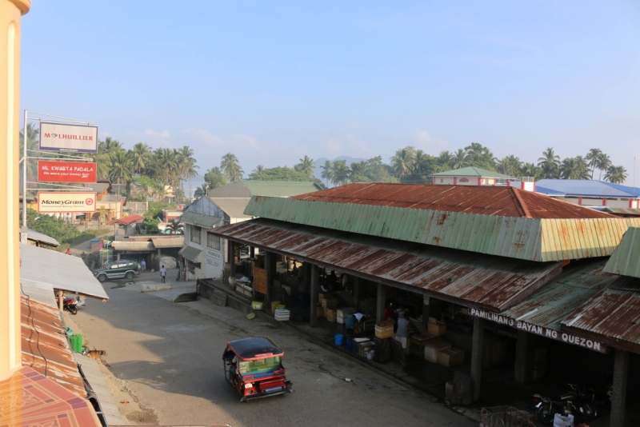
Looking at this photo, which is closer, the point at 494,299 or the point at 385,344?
the point at 494,299

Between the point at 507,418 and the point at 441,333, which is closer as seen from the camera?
the point at 507,418

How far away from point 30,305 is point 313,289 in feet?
34.8

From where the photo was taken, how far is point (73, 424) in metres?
5.37

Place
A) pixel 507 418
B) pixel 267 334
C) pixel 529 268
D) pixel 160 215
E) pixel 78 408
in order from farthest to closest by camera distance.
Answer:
pixel 160 215
pixel 267 334
pixel 529 268
pixel 507 418
pixel 78 408

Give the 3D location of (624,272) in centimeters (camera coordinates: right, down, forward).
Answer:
(631, 122, 1005)

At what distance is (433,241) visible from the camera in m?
15.2

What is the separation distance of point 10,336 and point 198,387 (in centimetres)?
858

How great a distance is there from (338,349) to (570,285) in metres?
8.17

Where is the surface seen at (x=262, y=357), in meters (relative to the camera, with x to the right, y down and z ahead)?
(-1.54, 3.81, 12.89)

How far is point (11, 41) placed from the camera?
6414mm

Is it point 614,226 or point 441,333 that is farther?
point 441,333

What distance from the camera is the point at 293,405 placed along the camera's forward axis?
42.8ft

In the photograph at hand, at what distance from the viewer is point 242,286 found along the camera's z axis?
2495cm

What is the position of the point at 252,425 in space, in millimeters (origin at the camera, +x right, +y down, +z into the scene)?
(-1651, 5187, 11852)

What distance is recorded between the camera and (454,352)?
15289 millimetres

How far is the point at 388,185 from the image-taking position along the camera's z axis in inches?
904

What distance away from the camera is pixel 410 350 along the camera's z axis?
16203mm

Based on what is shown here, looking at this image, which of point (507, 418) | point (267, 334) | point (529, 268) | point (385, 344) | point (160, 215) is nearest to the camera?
point (507, 418)

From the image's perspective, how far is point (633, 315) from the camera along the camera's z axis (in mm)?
9500

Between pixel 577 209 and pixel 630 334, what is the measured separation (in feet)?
25.9

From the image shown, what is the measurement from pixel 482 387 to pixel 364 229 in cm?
691

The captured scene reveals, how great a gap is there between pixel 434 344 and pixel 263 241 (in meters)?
9.13
